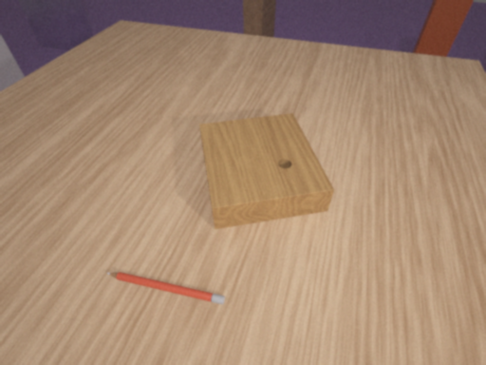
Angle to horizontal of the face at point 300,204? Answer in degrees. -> 90
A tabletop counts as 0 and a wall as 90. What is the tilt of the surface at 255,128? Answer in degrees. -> 0
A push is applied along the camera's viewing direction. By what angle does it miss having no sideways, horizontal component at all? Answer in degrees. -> 44
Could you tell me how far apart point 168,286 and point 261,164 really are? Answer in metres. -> 0.18
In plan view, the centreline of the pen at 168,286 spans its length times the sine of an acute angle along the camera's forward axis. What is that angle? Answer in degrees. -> 13
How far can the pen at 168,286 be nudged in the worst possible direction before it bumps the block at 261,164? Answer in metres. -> 0.08
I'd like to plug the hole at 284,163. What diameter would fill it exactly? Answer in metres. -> 0.02
